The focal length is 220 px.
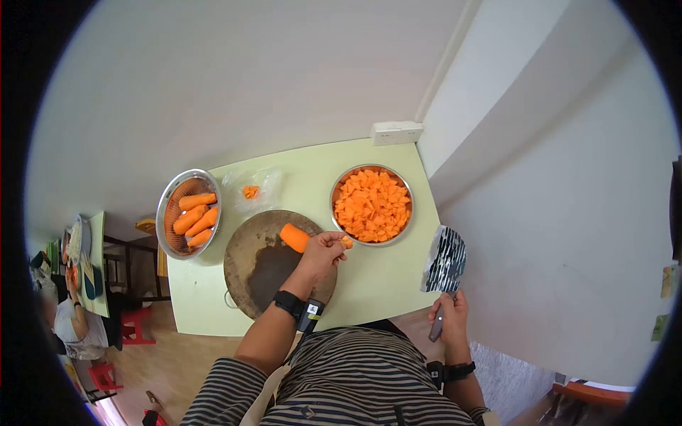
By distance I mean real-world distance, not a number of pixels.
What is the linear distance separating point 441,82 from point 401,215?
1.286ft

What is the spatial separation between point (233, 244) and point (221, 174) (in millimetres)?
212

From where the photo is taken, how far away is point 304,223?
23.21 inches

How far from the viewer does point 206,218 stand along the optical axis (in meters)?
0.560

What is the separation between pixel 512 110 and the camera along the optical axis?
347 millimetres

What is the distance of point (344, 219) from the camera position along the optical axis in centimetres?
60.5

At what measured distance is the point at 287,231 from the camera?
560mm

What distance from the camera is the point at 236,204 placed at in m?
0.578

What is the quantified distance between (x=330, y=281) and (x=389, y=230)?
215 millimetres

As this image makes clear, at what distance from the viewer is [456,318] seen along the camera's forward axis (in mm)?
370

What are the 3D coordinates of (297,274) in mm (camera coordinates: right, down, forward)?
(-111, 122, 392)

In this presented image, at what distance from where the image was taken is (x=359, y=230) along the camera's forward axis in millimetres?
588

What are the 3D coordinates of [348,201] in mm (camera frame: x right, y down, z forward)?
(-21, -26, 609)

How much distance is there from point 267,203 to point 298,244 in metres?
0.167

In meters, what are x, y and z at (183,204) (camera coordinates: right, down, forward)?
(-0.571, -0.020, 0.560)

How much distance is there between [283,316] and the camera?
1.106 feet

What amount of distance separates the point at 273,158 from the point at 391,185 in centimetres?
39.0

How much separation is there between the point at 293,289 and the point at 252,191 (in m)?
0.378
